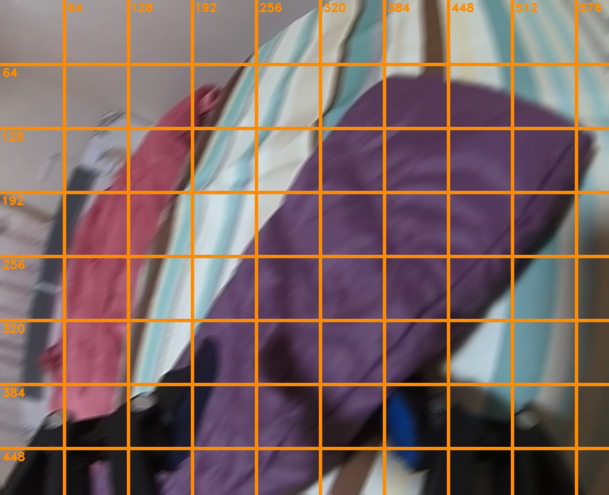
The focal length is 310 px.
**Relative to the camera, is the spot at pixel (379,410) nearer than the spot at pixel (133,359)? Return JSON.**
{"value": true}

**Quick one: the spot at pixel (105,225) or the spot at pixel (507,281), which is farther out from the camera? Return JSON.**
{"value": "spot at pixel (105,225)"}

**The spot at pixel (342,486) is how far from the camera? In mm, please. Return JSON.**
{"value_mm": 81}

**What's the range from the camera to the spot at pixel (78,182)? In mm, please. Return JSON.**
{"value_mm": 1727}

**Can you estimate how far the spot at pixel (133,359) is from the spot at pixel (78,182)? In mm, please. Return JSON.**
{"value_mm": 2128}

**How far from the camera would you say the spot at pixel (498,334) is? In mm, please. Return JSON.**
{"value_mm": 76}

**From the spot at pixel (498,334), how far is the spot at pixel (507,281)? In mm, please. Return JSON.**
{"value_mm": 17}

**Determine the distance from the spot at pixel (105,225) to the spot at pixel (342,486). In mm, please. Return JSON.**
{"value_mm": 1024}

